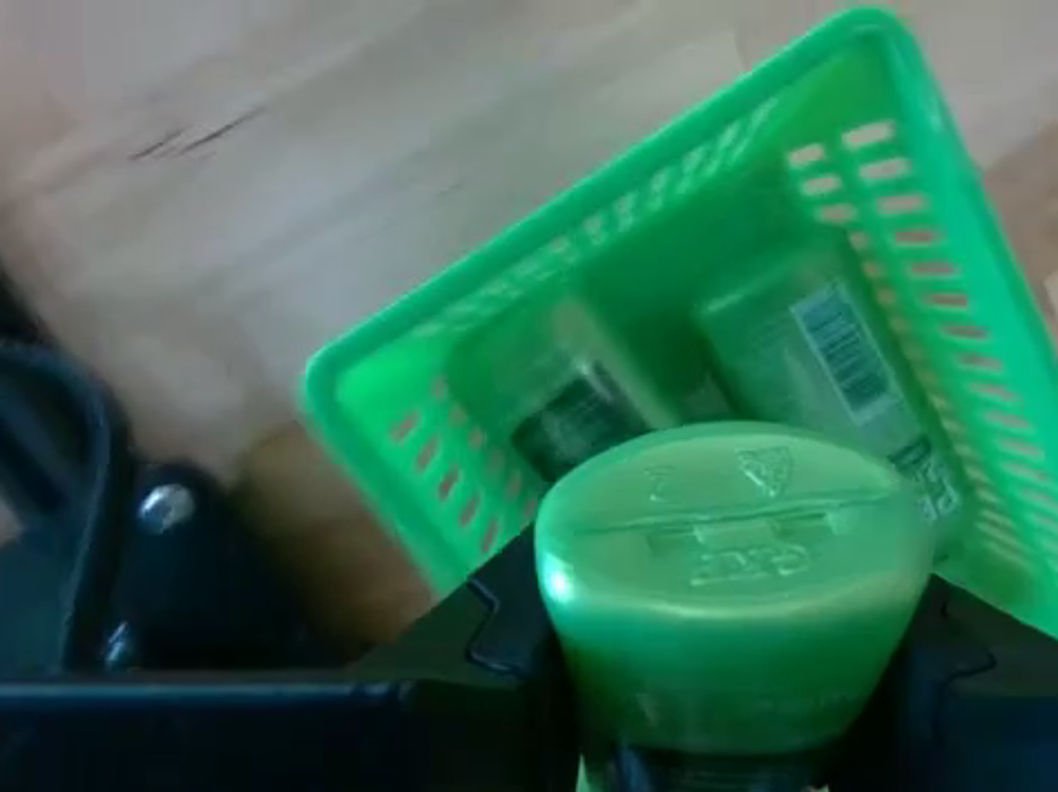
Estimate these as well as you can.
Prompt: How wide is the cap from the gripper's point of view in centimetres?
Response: about 3.4 cm

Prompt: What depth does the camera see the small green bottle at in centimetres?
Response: about 6.4 cm

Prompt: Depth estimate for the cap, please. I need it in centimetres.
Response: about 6.0 cm

